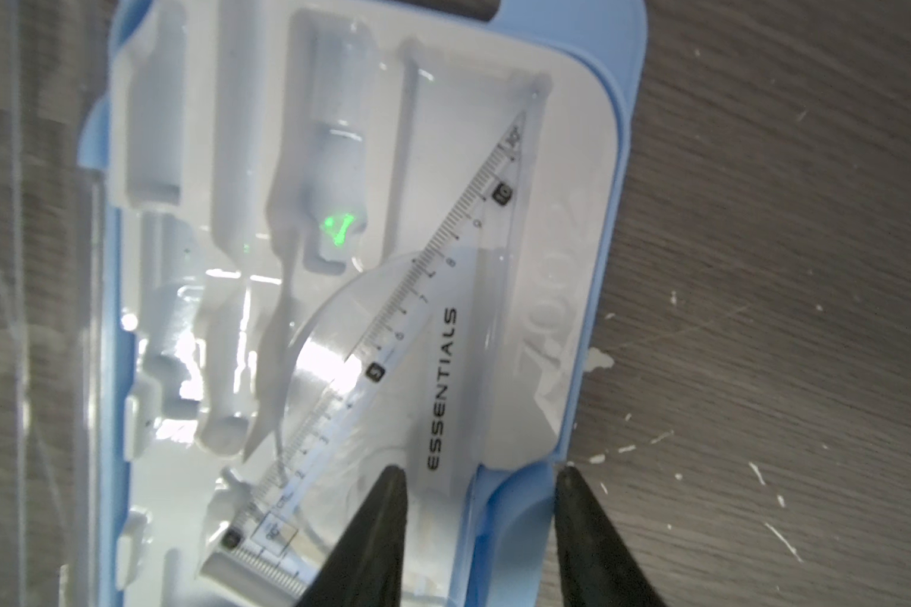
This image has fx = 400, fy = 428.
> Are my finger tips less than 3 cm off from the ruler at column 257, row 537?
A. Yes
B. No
B
